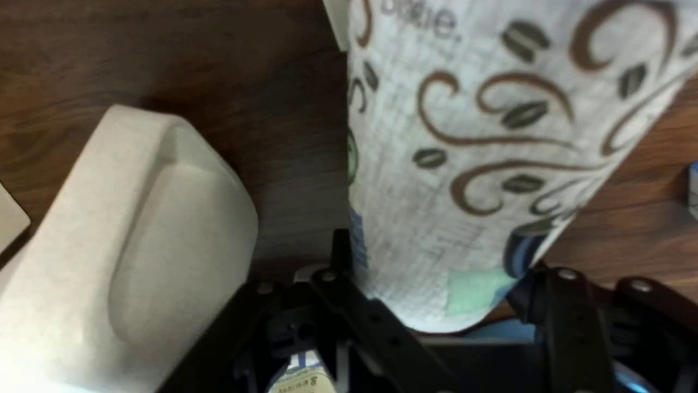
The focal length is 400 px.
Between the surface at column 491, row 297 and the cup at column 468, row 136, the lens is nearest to the cup at column 468, row 136.
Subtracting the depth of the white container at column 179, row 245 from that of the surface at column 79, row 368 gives -0.04 m.
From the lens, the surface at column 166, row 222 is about 0.14 m away.
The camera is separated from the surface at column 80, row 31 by 0.15 m.
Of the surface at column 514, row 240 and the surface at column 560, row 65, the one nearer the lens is the surface at column 560, row 65.
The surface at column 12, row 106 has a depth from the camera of 0.16 m.
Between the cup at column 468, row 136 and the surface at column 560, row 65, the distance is 0.02 m.
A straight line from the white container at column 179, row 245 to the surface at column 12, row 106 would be 0.10 m long.
